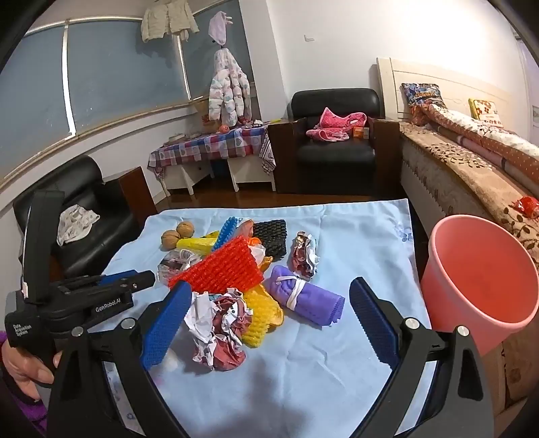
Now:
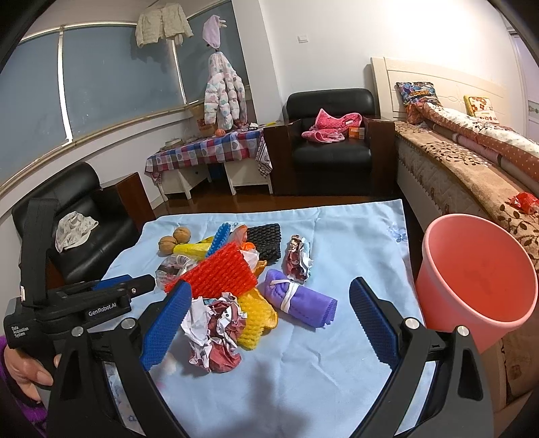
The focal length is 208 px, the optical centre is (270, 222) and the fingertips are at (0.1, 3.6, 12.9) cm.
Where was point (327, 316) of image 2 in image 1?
[334, 314]
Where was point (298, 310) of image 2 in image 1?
[305, 307]
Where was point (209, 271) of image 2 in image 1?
[215, 265]
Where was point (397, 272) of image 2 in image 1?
[404, 271]
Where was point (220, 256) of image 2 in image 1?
[227, 250]
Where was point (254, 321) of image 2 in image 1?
[259, 318]
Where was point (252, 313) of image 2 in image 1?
[258, 309]
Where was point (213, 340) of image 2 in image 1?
[218, 337]
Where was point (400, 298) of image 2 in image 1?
[407, 297]
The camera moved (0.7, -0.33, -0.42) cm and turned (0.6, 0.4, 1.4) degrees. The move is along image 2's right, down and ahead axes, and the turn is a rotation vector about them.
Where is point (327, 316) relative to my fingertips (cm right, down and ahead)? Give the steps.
Same point in image 1: (334, 314)
Lens distortion: too large to triangulate
Depth by eye ≈ 18.5 cm
Right of the camera ≈ 5.6 cm
Down from the camera ≈ 9.2 cm
Offset = (right, down, depth) - fingertips = (5.6, 9.2, 18.5) - (0.1, 3.6, 12.9) = (5.5, 5.6, 5.6) cm
Between the fingers? no
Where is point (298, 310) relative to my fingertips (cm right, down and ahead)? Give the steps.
Same point in image 1: (305, 307)
Lens distortion: small
With the camera's turn undone = (305, 307) rotated by (-0.6, -0.4, -1.4) degrees = (306, 309)
Disparity in x = 306 - 298 = 8 px, too small to triangulate
Depth by eye ≈ 20.4 cm
Right of the camera ≈ 3.0 cm
Down from the camera ≈ 9.2 cm
Offset = (right, down, depth) - fingertips = (3.0, 9.2, 20.4) - (0.1, 3.6, 12.9) = (2.9, 5.6, 7.5) cm
Between the fingers? no
